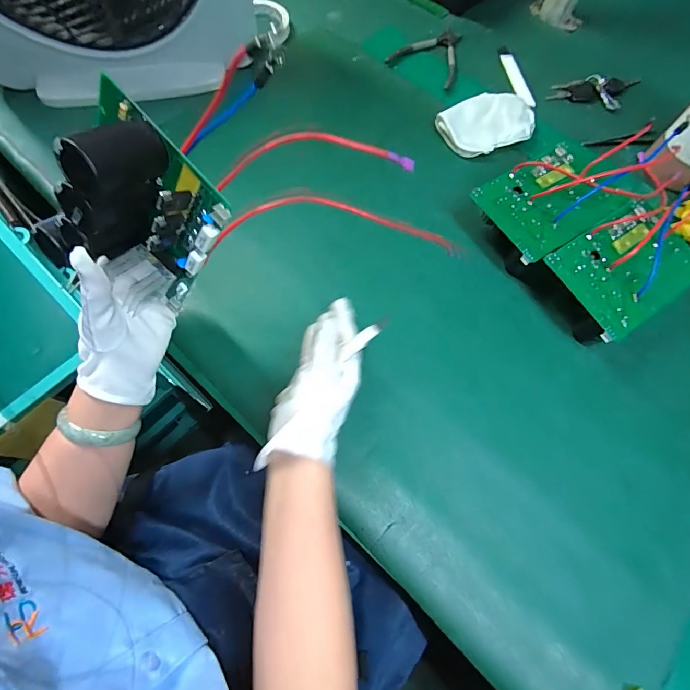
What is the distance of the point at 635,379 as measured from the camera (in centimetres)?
42.1

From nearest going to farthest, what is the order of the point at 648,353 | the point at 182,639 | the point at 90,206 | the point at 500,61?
1. the point at 90,206
2. the point at 182,639
3. the point at 648,353
4. the point at 500,61

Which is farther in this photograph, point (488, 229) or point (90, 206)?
point (488, 229)

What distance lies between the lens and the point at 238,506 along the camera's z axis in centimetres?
42.1

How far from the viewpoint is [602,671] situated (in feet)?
1.05

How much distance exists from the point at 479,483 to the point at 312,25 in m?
0.71

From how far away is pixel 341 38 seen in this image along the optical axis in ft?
1.95

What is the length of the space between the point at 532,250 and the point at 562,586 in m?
0.33

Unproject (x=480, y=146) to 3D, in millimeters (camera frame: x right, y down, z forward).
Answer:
(185, -270, 518)

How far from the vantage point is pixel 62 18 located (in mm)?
459

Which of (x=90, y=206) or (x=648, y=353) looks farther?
(x=648, y=353)

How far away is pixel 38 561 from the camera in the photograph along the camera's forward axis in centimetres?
25.6

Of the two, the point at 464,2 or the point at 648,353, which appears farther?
the point at 464,2

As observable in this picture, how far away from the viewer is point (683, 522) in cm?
37.1

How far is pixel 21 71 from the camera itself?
518 mm

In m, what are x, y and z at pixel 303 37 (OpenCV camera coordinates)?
(-0.065, -0.486, 0.601)

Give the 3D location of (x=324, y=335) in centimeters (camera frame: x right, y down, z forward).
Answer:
(-1.9, -0.9, 36.1)

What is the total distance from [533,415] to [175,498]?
408mm

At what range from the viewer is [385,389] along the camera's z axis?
40.0 cm

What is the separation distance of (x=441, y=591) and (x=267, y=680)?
159 millimetres

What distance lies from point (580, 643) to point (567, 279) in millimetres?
336

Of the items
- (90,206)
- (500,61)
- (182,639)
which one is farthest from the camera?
(500,61)

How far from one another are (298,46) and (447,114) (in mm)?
262
